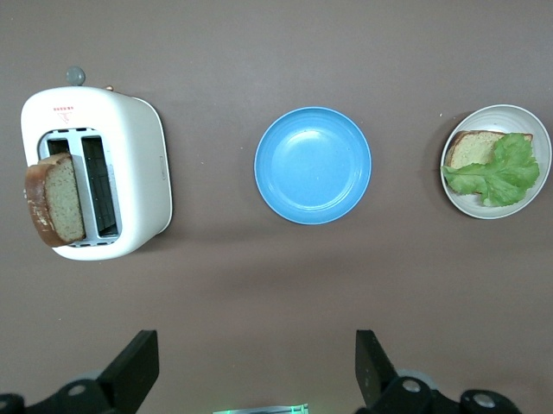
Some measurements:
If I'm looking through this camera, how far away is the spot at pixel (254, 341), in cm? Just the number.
65.1
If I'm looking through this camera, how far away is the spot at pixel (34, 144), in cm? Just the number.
40.8
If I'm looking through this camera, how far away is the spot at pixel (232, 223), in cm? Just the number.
60.4
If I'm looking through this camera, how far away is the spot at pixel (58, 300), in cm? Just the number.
61.8
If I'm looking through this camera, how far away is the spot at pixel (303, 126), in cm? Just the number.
56.6
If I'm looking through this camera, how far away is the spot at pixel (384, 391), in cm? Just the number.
10.9
